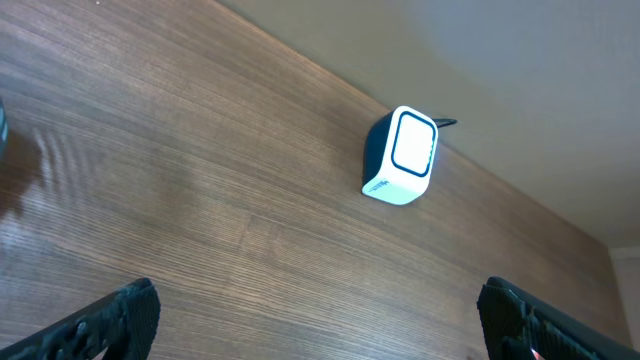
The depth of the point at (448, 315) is 490mm.
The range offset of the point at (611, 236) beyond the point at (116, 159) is 477mm.
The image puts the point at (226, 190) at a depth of 381mm.
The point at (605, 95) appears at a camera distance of 481mm.
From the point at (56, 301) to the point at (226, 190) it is 182mm.
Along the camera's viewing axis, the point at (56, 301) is 272mm out.
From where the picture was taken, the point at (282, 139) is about 446mm away.
